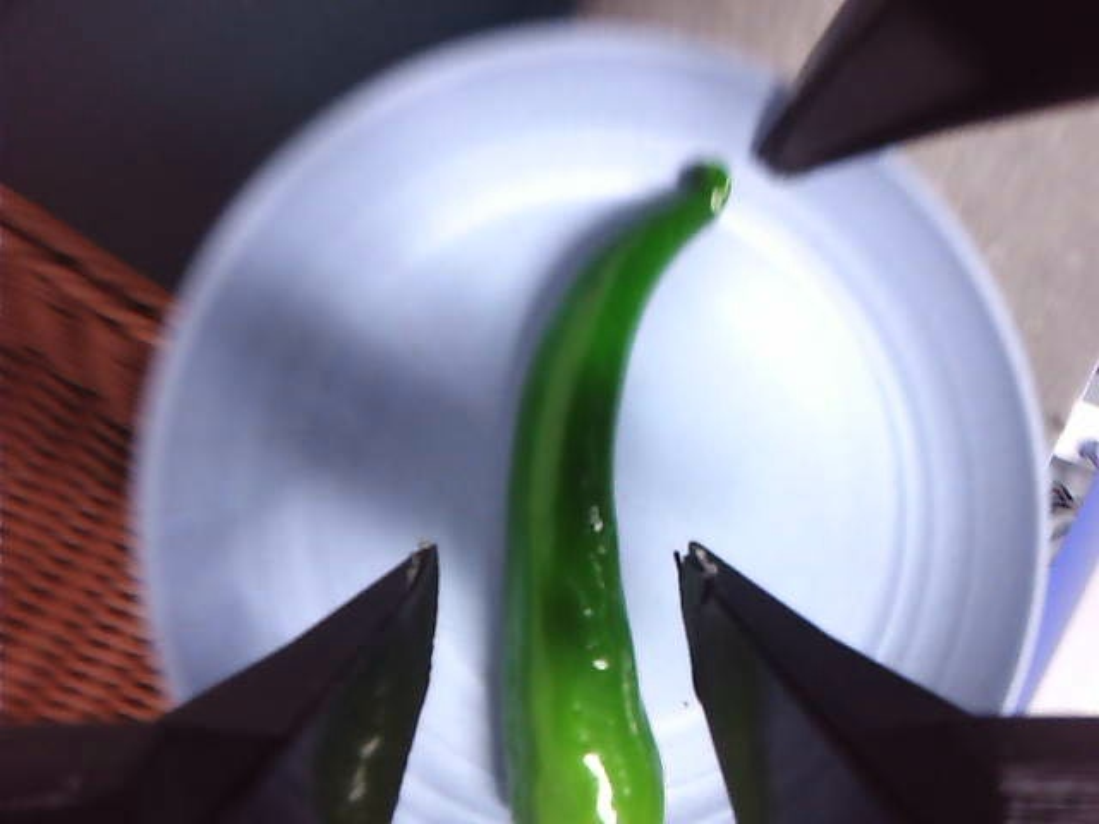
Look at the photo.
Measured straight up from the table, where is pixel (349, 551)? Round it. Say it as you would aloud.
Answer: Four centimetres.
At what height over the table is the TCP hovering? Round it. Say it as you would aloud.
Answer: Thirteen centimetres.
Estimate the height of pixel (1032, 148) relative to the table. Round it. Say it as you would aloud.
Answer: Zero centimetres.
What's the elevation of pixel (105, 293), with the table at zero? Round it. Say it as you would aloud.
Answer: Five centimetres.
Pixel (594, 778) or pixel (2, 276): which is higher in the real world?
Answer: Pixel (594, 778).
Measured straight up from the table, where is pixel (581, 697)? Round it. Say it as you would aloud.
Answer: Six centimetres.
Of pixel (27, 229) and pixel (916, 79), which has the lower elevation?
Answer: Pixel (27, 229).
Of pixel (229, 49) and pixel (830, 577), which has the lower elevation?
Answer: Pixel (229, 49).
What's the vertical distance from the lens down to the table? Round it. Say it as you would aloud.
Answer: Twenty-six centimetres.
